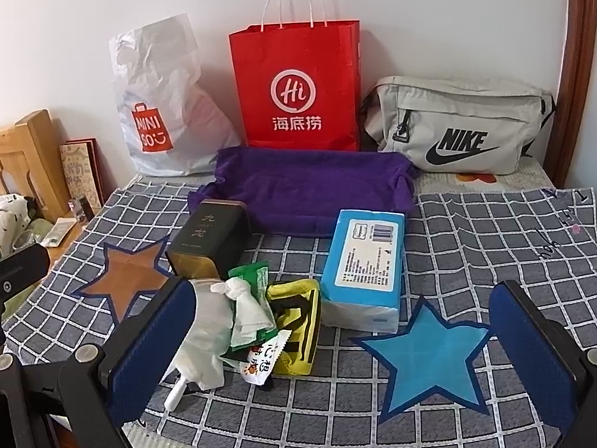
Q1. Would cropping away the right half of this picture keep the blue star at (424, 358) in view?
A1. no

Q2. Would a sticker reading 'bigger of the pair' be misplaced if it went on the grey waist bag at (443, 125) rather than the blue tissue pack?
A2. no

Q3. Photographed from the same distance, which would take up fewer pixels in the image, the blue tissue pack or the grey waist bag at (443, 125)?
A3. the blue tissue pack

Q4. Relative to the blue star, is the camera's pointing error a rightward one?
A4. no

